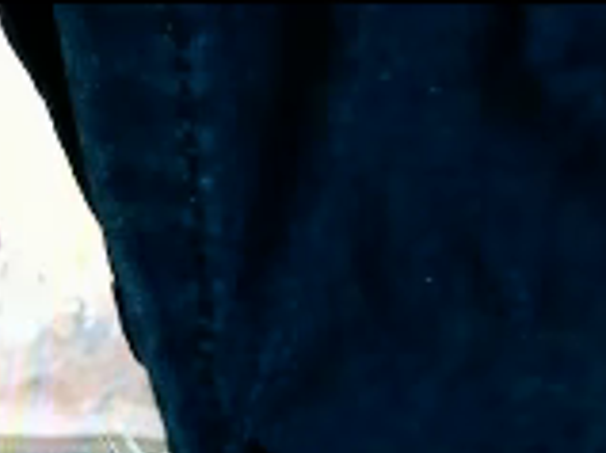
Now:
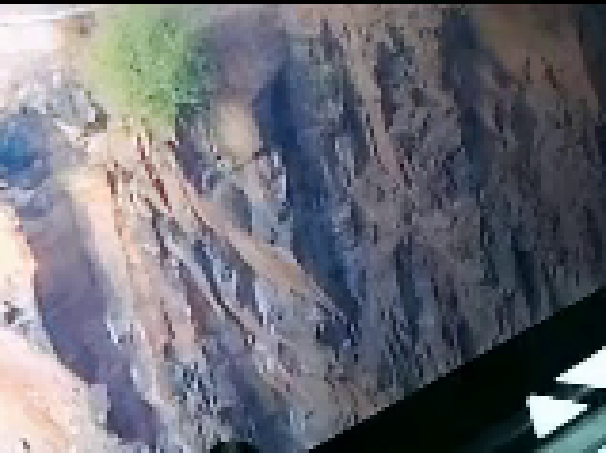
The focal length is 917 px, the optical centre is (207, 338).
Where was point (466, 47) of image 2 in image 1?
out of view
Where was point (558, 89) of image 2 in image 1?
out of view
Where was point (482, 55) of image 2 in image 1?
out of view
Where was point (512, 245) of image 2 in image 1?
out of view
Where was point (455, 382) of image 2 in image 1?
out of view
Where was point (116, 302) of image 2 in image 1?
out of view
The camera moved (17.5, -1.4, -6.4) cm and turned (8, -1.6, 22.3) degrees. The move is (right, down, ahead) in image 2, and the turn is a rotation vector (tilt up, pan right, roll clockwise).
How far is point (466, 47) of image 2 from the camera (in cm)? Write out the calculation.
In image 1: out of view, so can't triangulate
Estimated depth ≈ 39.4 cm
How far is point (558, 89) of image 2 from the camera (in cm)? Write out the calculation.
In image 1: out of view, so can't triangulate
Estimated depth ≈ 42.3 cm
